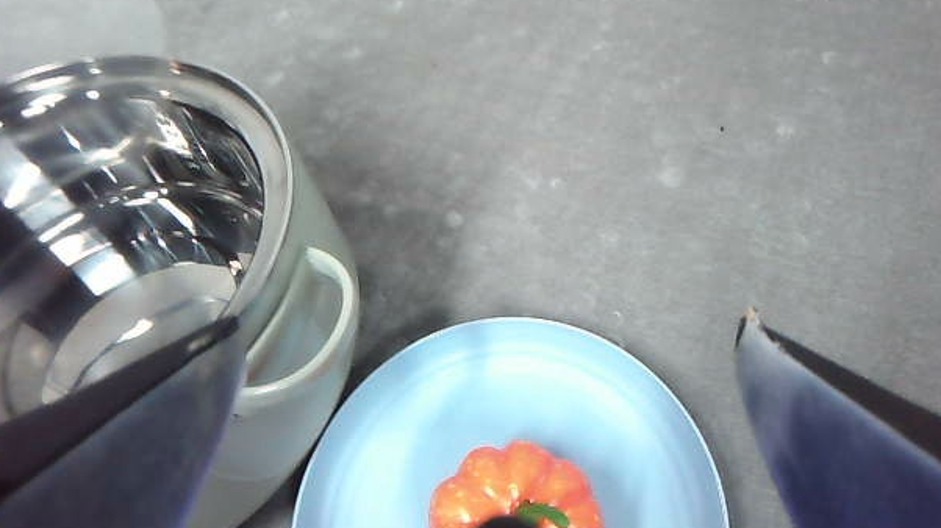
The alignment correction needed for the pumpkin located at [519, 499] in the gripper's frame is 1.2 centimetres right and 15.0 centimetres down.
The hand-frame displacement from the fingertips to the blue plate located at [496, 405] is 0.3 centimetres right, 16.9 centimetres down and 19.9 centimetres forward.
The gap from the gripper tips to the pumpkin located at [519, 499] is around 18.9 centimetres.
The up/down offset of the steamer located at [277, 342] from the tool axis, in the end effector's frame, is 8.9 centimetres down.
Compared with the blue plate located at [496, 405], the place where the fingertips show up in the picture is higher.
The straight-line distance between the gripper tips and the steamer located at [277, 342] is 18.6 centimetres.
